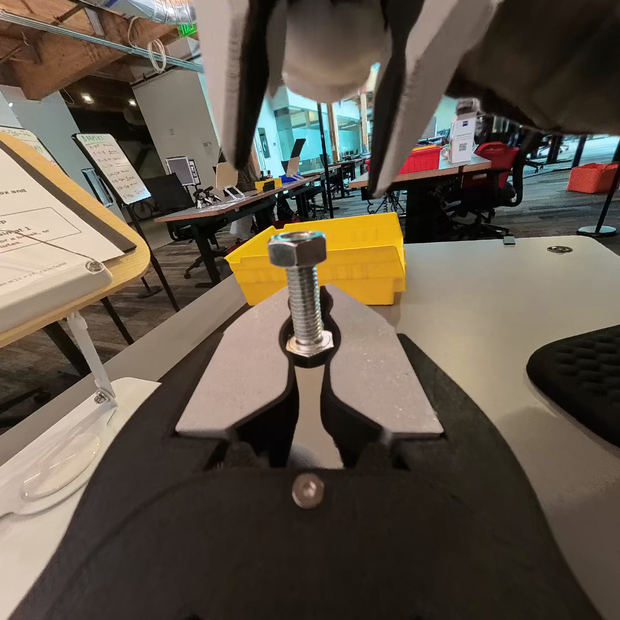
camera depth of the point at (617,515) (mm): 164
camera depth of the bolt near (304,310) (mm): 83
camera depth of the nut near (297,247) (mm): 70
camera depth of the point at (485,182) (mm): 1957
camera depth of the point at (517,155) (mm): 1888
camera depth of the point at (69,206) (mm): 270
